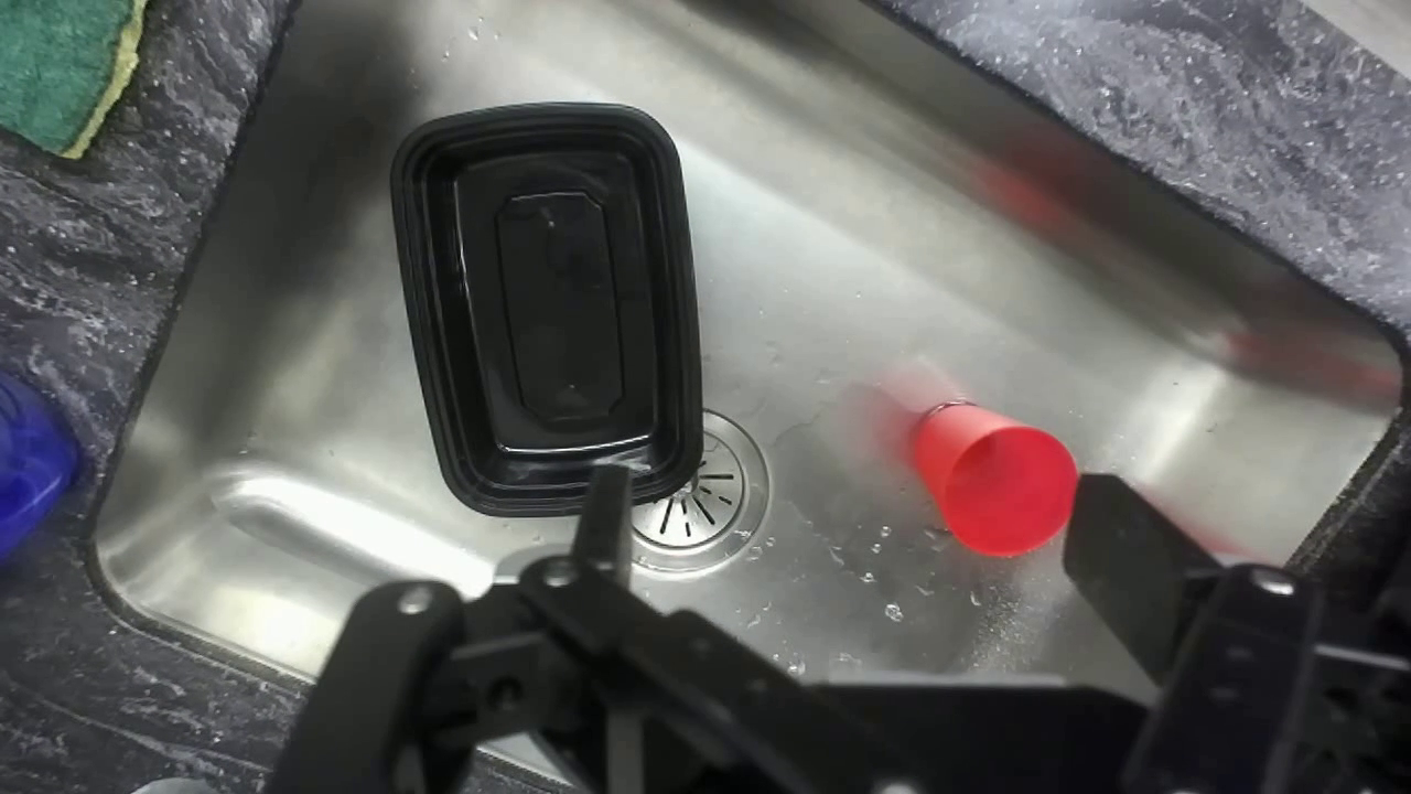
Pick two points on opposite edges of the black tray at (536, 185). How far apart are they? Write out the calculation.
Real span ~ 15.3 cm
Edges: (411, 327), (694, 289)
Apparent span = sqrt((694 - 411)**2 + (327 - 289)**2) = 286 px
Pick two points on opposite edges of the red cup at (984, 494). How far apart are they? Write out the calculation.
Real span ~ 7.5 cm
Edges: (965, 544), (1013, 420)
Apparent span = sqrt((1013 - 965)**2 + (544 - 420)**2) = 133 px
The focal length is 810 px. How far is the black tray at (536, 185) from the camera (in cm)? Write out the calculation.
Depth = focal length * real span / apparent span = 810 * 15.3 / 286 = 43.3 cm
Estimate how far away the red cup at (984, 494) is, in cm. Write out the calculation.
Depth = focal length * real span / apparent span = 810 * 7.5 / 133 = 45.7 cm
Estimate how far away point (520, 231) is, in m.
0.462
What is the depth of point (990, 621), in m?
0.566
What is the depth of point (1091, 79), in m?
0.331
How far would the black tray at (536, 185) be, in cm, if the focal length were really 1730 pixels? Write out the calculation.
Depth = focal length * real span / apparent span = 1730 * 15.3 / 286 = 92.5 cm
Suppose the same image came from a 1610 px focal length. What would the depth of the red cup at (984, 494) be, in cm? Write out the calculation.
Depth = focal length * real span / apparent span = 1610 * 7.5 / 133 = 90.8 cm
